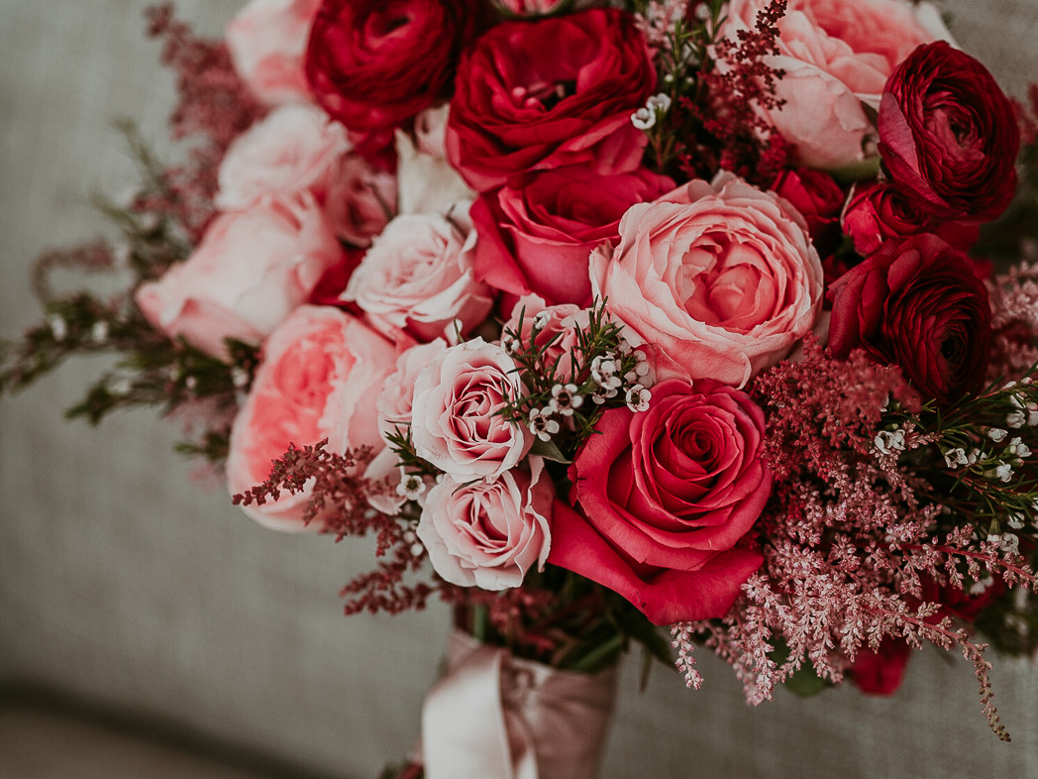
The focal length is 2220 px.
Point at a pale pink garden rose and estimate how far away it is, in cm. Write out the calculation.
Location: (712, 280)
Edges: (589, 270), (822, 287)
Size in the image = √((822 - 589)² + (287 - 270)²) = 234 px
Physical size ≈ 6.9 cm
Depth = focal length · physical size / size in the image = 2220 · 6.9 / 234 = 65.5 cm
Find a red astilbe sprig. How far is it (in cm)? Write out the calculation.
Location: (197, 118)
Edges: (170, 4), (195, 241)
Size in the image = √((195 - 170)² + (241 - 4)²) = 238 px
Physical size ≈ 8.7 cm
Depth = focal length · physical size / size in the image = 2220 · 8.7 / 238 = 81.2 cm
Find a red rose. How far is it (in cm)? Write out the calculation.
Location: (668, 501)
Edges: (626, 598), (721, 383)
Size in the image = √((721 - 626)² + (598 - 383)²) = 235 px
Physical size ≈ 6.9 cm
Depth = focal length · physical size / size in the image = 2220 · 6.9 / 235 = 65.2 cm
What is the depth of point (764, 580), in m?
0.66
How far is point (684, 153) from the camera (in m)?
0.70
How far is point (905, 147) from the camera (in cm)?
65.9
